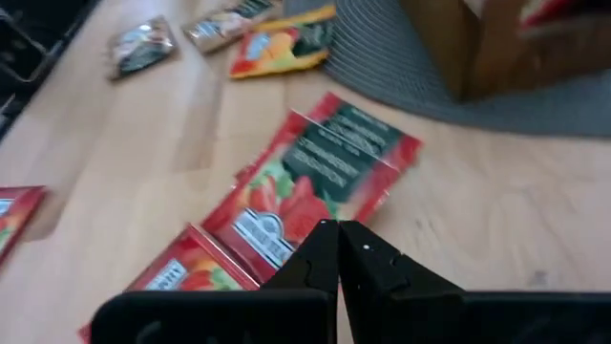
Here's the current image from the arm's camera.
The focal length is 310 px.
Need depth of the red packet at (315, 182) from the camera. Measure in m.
0.142 m
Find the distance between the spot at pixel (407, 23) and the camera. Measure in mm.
218 mm
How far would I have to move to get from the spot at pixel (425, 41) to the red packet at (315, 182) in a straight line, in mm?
127 mm
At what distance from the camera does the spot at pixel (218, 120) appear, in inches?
7.9 in
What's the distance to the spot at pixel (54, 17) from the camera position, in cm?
32.7 cm
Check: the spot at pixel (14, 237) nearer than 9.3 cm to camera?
No
